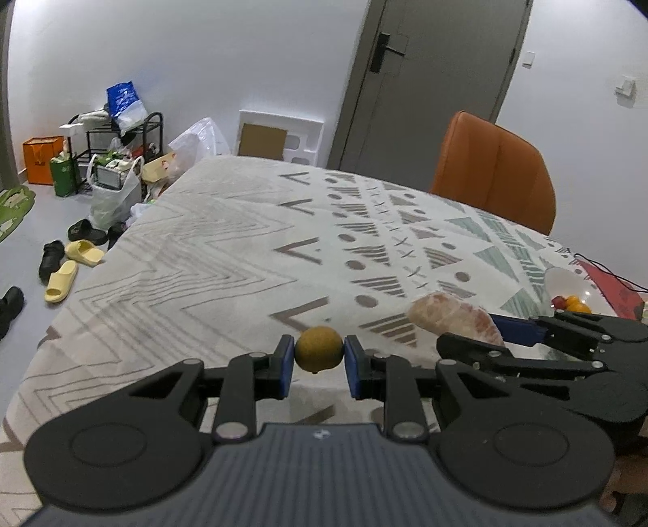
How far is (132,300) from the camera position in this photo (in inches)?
7.48

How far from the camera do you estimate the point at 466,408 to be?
0.207 ft

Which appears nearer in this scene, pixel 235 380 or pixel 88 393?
pixel 235 380

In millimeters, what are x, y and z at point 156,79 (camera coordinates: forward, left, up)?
(1254, 925, 1077)

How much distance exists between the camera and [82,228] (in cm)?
117.1

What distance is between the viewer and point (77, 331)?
15.5 cm

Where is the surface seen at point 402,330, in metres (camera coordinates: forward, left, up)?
(0.225, -0.063, -0.047)

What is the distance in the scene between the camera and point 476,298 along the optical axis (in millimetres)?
280

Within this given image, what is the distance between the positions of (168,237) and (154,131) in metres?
1.62

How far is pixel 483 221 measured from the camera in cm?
45.1

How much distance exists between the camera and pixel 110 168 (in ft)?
3.83

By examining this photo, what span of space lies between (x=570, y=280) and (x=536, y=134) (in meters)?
1.25

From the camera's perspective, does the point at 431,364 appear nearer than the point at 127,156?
Yes

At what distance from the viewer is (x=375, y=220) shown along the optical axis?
1.160 ft

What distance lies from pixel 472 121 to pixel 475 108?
1.05 metres

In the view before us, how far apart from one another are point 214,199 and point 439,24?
161.0 cm

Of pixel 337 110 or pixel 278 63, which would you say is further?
pixel 337 110

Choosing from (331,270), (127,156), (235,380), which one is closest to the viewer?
(235,380)

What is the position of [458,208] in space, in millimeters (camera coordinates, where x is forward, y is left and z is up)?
(461, -229, 104)

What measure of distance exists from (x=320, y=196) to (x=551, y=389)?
0.33 meters

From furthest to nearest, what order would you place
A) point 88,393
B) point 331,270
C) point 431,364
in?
point 331,270 → point 431,364 → point 88,393

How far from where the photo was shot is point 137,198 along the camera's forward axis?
1.34 metres

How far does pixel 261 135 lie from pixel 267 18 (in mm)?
662
